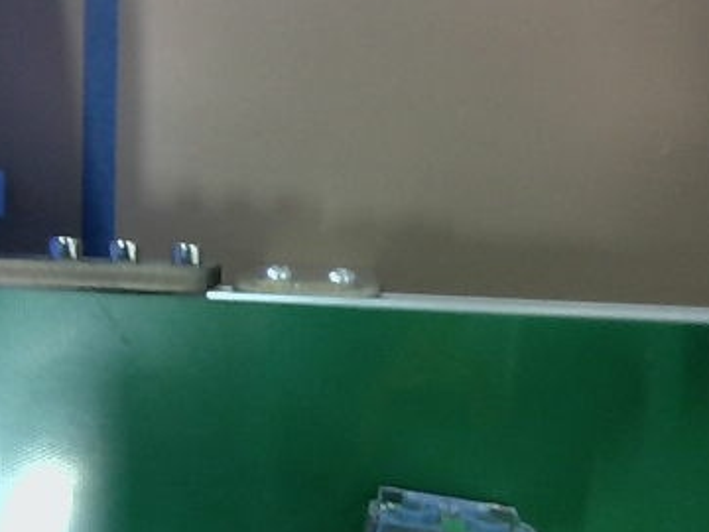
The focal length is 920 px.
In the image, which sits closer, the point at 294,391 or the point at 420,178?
the point at 294,391

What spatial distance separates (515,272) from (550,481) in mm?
75

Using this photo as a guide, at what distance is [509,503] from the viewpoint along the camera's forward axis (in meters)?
0.221

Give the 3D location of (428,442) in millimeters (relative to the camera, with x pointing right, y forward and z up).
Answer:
(18, 221, -43)

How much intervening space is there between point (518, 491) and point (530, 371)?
3.0 centimetres

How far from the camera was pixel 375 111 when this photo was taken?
0.274 m

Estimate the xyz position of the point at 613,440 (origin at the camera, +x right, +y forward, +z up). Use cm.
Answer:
(6.2, 21.9, -4.2)

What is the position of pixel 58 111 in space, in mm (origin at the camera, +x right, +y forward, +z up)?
(-88, 276, 46)

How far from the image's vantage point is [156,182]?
27.7 centimetres

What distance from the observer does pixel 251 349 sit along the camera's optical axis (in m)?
0.221

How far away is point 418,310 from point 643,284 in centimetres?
9.1

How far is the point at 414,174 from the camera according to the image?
0.902 ft

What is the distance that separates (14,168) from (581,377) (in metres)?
0.176

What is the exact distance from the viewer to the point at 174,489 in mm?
224

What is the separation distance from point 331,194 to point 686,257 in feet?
0.350

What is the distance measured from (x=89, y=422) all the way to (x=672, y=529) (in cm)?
14.5

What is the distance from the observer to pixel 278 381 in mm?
221

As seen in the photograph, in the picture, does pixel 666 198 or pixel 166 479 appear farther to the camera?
pixel 666 198

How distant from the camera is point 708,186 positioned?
0.270 metres

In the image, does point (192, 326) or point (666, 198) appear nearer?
point (192, 326)

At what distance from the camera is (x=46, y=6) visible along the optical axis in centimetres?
27.2
